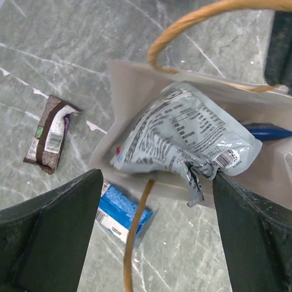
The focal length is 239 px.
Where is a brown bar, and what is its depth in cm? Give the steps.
Location: (50, 134)
Edges: (39, 165), (66, 101)
Apparent span = sqrt((66 - 39)**2 + (165 - 101)**2) = 69 px
Actual span ~ 11.0 cm
Distance = focal length * actual span / apparent span = 239 * 11.0 / 69 = 38.1 cm
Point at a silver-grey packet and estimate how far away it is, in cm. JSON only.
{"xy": [179, 130], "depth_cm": 15.9}
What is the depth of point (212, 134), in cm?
15.7
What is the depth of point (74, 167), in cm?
37.6
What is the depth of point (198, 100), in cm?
16.6
